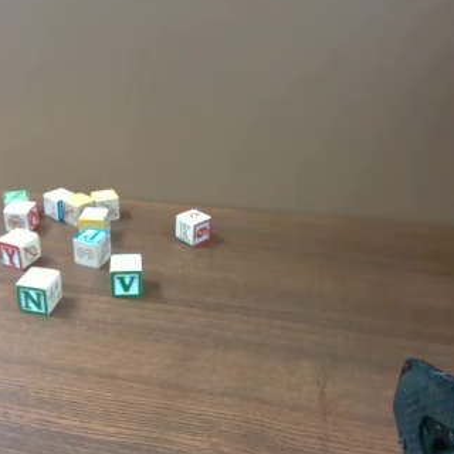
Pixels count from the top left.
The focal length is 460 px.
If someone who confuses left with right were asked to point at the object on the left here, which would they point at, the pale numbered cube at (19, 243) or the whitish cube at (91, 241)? The whitish cube.
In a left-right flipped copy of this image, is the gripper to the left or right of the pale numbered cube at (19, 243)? Left.
